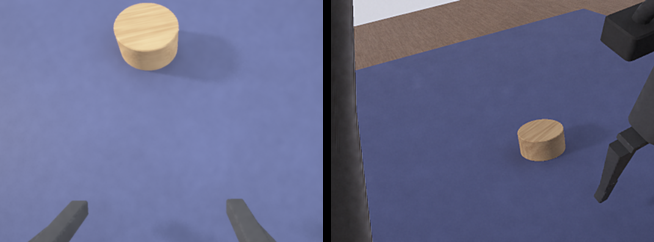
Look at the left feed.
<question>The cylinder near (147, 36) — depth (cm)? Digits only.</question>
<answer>15.0</answer>
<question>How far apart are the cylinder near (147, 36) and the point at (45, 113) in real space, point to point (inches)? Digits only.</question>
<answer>3.9</answer>
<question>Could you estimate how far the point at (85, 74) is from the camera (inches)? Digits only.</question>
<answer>6.7</answer>
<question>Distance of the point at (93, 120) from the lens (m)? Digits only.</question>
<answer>0.156</answer>
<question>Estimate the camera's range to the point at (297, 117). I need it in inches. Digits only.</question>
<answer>5.9</answer>
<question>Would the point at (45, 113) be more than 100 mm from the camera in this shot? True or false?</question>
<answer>True.</answer>
